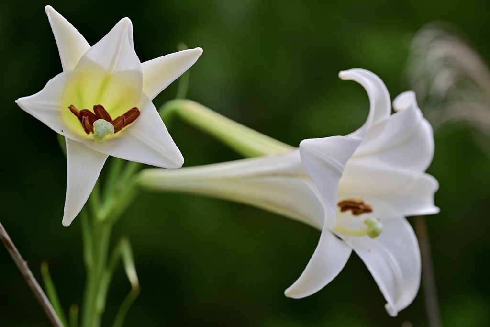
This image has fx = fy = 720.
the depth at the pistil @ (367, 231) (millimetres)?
About 342 millimetres.
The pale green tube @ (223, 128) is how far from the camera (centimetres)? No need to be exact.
38 centimetres from the camera.
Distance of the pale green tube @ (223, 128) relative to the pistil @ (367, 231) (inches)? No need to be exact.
Around 4 inches.
